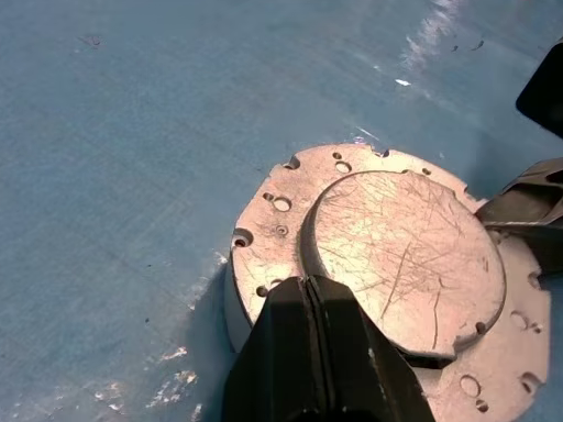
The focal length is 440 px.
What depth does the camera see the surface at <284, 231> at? 111 millimeters
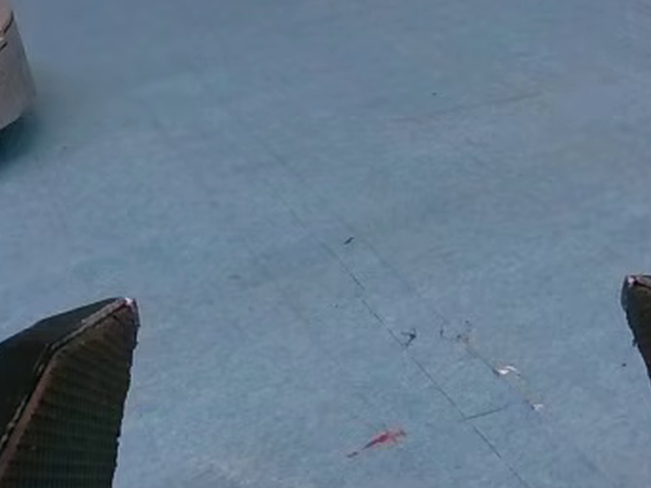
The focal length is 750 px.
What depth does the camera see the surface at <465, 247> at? 225 millimeters
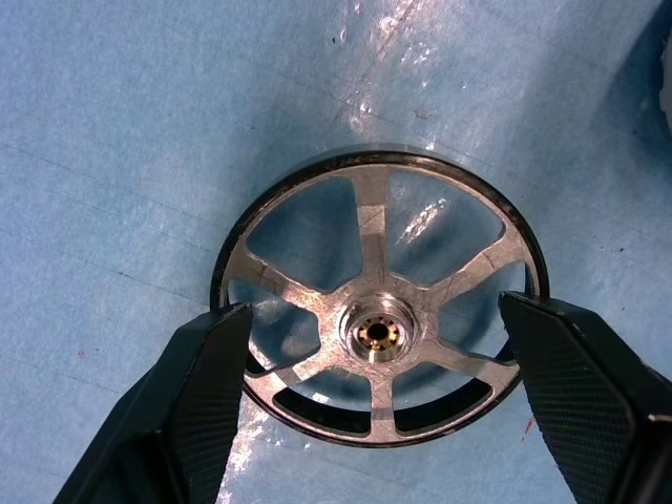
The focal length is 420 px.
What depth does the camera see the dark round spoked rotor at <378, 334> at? 104 millimeters
